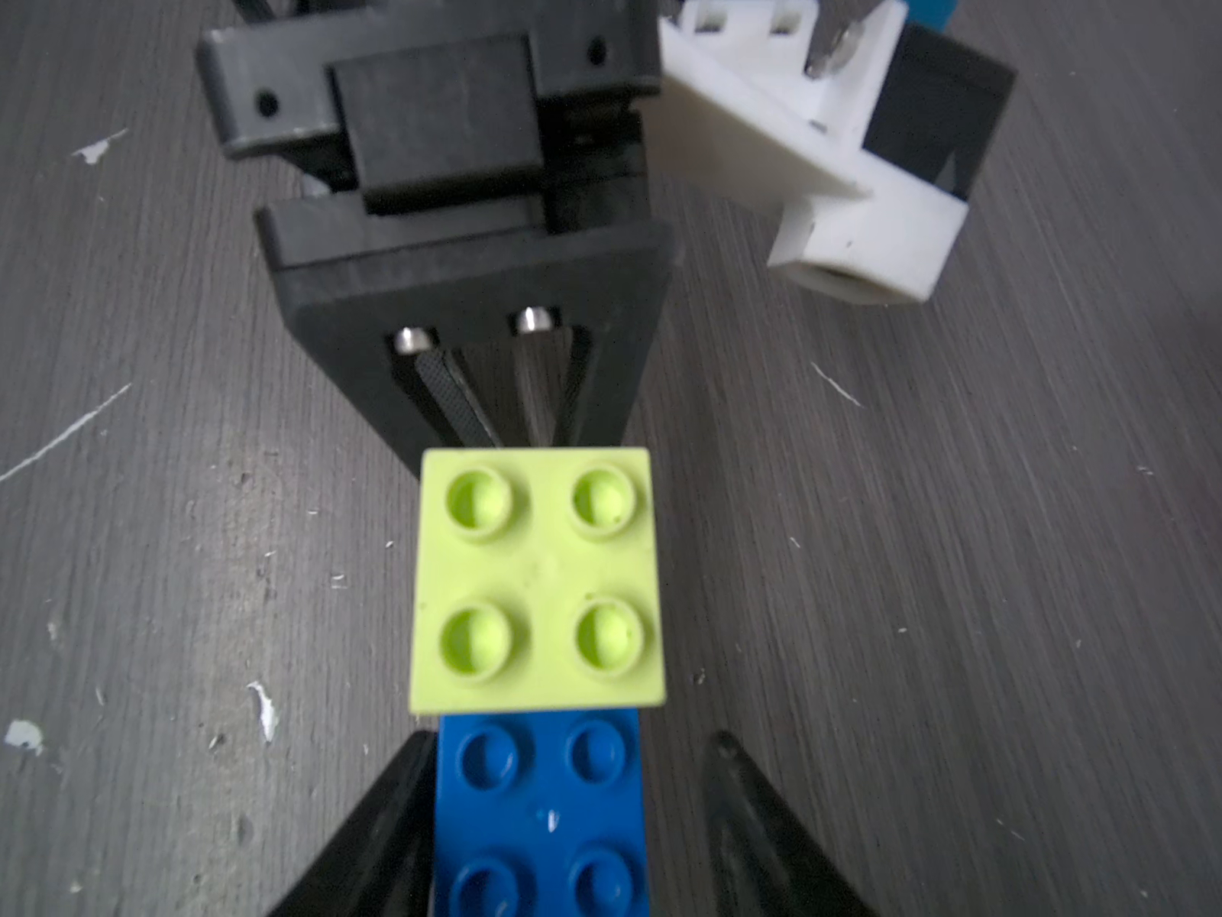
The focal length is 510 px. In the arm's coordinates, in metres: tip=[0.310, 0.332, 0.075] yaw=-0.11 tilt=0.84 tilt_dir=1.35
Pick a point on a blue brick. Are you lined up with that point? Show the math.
Blue brick: at (541, 818)
Spot straight below the gripper: (587, 755)
Error right in the image ≈ -0.010 m
Error up in the image ≈ -0.005 m
Image right, in the arm's axes = (cos(yaw), sin(yaw)) = (cos(-0.11), sin(-0.11)) = (0.994, -0.110)
Image up, in the arm's axes = (-sin(yaw), cos(yaw)) = (0.110, 0.994)
Move = error right × image right + error up × image up = -0.010 × (0.994, -0.110) + (-0.005) × (0.110, 0.994) = (-0.010, -0.004) m
Goal = tip + move = (0.310, 0.332) + (-0.010, -0.004) = (0.300, 0.328) m
Distance to move = √((-0.010)² + (-0.004)²) = 0.011 m
Lined up (within 0.02 m)? 0.011 < 0.02, so yes
